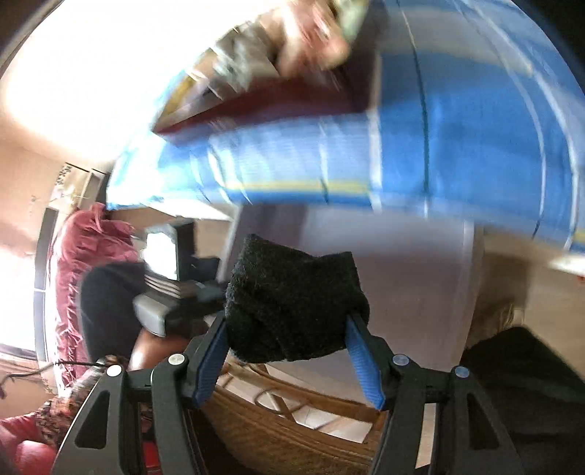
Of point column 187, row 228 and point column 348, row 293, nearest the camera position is point column 348, row 293.
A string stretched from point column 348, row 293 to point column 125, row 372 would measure 109mm.
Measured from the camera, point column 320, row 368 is 360mm away.
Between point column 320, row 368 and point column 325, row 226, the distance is 265mm.
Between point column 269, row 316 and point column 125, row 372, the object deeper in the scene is point column 269, row 316.
